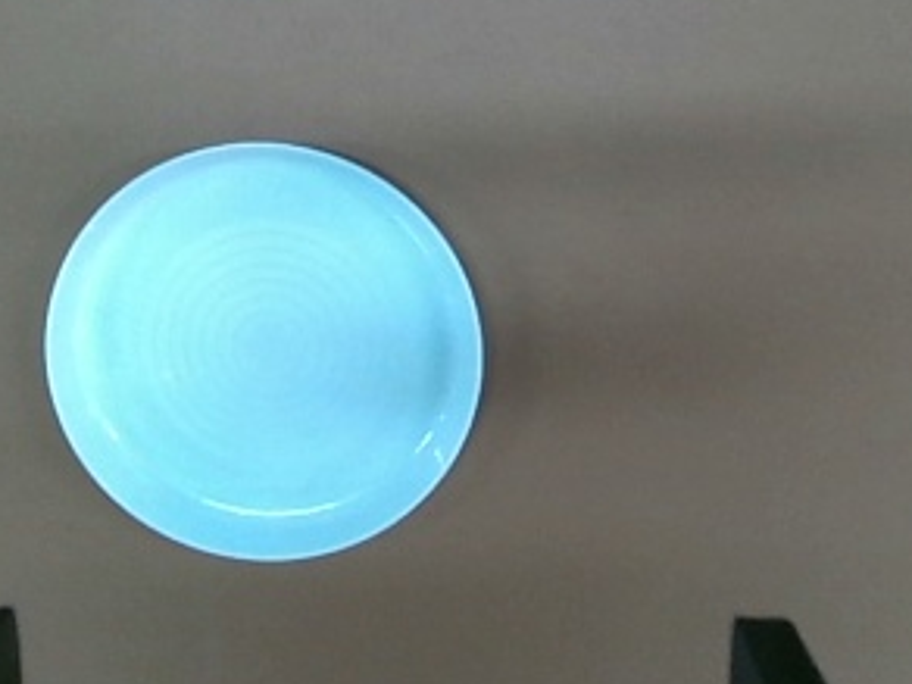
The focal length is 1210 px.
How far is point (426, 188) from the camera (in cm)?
51.5
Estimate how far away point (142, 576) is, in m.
0.550
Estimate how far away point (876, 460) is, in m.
0.538
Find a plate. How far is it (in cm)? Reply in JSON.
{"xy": [260, 342], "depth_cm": 52.5}
